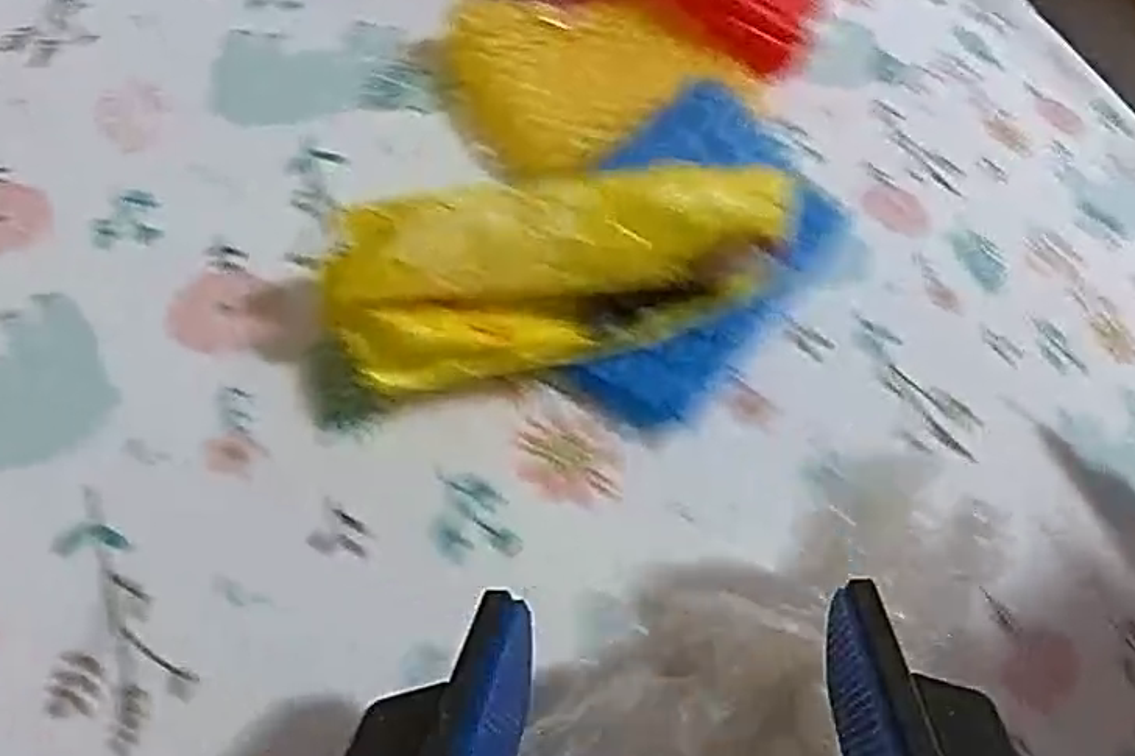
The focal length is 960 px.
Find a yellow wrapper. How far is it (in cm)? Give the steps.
Location: (496, 278)
Opposite edges: (325, 309), (784, 237)
Apparent size = √((784 - 325)² + (309 - 237)²) = 465 px
True size ≈ 9.0 cm
Depth = focal length · true size / apparent size = 960 · 9.0 / 465 = 18.6 cm
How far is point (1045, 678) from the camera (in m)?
0.186
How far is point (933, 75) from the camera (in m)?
0.328
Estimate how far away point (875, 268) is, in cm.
24.8
